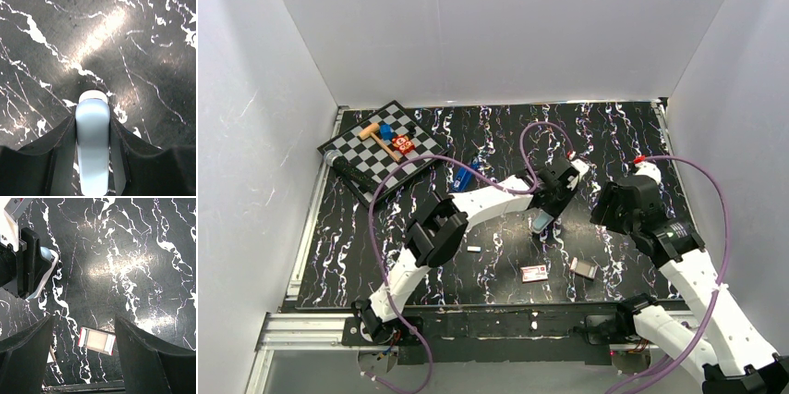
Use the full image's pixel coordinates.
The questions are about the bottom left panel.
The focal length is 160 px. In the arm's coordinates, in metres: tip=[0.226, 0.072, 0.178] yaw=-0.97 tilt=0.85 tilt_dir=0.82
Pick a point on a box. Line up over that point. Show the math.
Box: at (97, 341)
Where the gripper would land: (104, 304)
Offset right in the image ≈ -0.012 m
Offset up in the image ≈ -0.073 m
Image right, in the arm's axes = (cos(yaw), sin(yaw)) = (cos(-0.97), sin(-0.97)) = (0.565, -0.825)
Image up, in the arm's axes = (-sin(yaw), cos(yaw)) = (0.825, 0.565)
Move = offset right · image right + offset up · image up = -0.012 · (0.565, -0.825) + (-0.073) · (0.825, 0.565) = (-0.067, -0.031) m
Goal = tip + move = (0.226, 0.072) + (-0.067, -0.031) = (0.159, 0.041) m
Distance to move = √((-0.067)² + (-0.031)²) = 0.074 m
Lined up before the move (within 0.02 m)? 0.074 ≥ 0.02, so no
